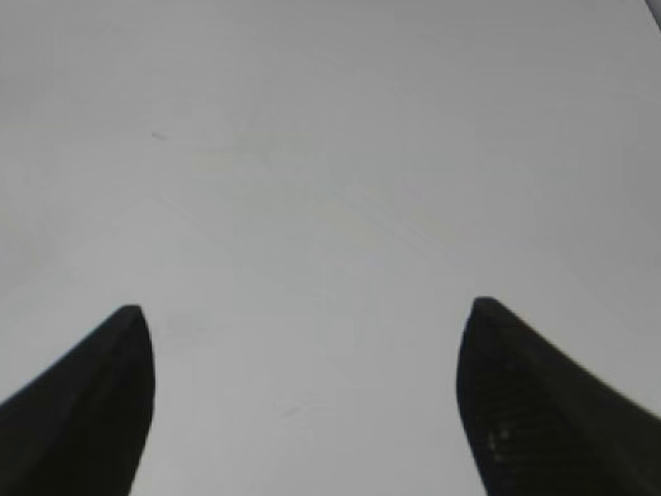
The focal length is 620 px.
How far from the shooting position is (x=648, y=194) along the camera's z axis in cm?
41.2

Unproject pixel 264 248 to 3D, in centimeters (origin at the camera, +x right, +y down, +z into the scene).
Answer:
(-4.1, 0.0, 38.6)

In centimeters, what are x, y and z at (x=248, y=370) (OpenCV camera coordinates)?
(-4.5, 6.6, 34.0)

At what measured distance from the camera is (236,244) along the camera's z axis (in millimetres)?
387

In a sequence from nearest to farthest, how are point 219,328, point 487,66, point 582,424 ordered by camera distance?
1. point 582,424
2. point 219,328
3. point 487,66

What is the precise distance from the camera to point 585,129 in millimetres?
445

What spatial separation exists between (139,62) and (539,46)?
319mm

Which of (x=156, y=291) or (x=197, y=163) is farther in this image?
(x=197, y=163)

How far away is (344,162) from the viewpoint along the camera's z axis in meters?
0.427

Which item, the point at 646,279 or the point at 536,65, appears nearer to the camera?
the point at 646,279

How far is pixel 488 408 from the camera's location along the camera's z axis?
0.109m

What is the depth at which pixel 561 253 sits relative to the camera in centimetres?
38.5

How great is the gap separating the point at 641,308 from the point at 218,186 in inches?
10.60

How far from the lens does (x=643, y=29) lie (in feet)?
1.672

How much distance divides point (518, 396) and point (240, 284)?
0.286 meters

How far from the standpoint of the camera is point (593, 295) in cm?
36.8

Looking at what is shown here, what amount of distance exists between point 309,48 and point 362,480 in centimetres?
33.4

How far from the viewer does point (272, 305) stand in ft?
1.192

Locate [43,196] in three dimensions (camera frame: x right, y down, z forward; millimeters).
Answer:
(-190, -34, 408)

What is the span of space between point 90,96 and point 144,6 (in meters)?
0.116

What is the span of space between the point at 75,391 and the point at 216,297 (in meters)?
0.282

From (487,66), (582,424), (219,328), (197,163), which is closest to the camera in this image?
(582,424)
